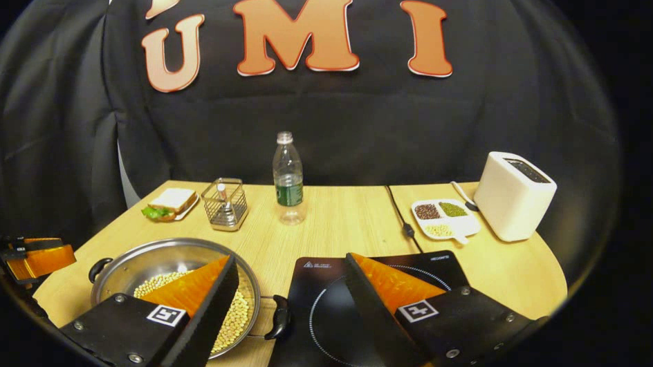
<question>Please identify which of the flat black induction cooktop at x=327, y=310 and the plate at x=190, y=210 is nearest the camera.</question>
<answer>The flat black induction cooktop, I think.</answer>
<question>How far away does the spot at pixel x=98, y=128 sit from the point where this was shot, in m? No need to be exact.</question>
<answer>Close to 0.46 metres.</answer>
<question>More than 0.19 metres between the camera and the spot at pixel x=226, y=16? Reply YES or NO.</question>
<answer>YES</answer>
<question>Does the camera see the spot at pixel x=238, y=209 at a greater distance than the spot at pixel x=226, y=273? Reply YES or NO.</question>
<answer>YES</answer>
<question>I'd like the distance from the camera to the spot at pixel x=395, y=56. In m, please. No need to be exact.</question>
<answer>It's 0.52 metres away.</answer>
